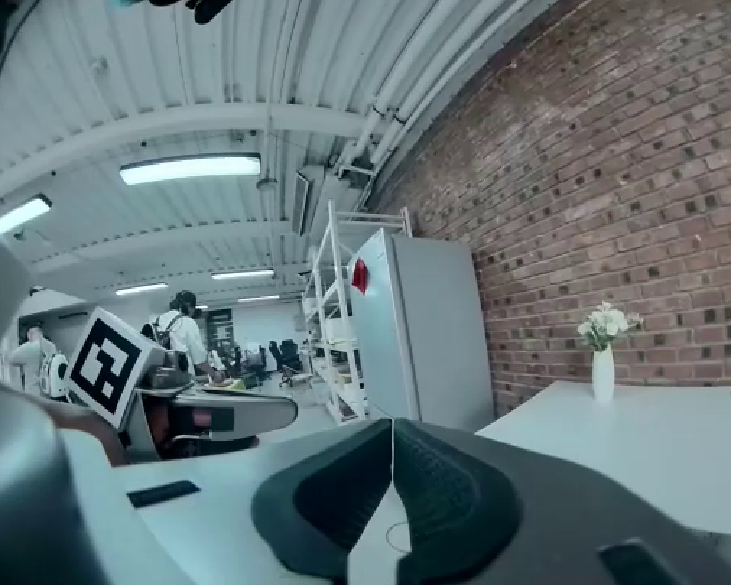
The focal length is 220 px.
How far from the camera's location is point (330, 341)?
1.861m

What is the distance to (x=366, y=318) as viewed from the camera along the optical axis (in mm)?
1117

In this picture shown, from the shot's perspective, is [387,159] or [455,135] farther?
[387,159]

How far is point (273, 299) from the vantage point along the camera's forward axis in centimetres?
419.3

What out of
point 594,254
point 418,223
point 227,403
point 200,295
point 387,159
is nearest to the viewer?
point 227,403

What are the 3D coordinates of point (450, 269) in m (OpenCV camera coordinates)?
(0.407, -0.119, 1.015)

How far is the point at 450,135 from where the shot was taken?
1.252 metres

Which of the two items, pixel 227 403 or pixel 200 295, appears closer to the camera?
pixel 227 403

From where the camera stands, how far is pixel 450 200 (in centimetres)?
131.9

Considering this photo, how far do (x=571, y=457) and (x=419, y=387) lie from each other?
1.972 feet

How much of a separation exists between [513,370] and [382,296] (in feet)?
2.560

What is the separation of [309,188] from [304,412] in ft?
9.460

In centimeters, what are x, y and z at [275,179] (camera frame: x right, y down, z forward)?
(-81.9, -100.7, 185.2)

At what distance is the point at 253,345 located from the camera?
3.891m

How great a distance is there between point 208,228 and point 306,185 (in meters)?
1.754

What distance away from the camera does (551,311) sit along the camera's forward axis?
0.748 m

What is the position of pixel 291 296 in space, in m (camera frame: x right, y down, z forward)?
(-1.452, 0.070, 4.255)

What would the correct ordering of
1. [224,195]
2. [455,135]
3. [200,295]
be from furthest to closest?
1. [200,295]
2. [224,195]
3. [455,135]

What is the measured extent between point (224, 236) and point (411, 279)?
119.74 inches

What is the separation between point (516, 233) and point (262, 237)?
3.515m

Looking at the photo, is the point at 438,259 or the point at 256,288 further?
the point at 256,288

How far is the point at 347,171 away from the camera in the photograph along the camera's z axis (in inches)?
77.79

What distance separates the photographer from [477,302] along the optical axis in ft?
3.445
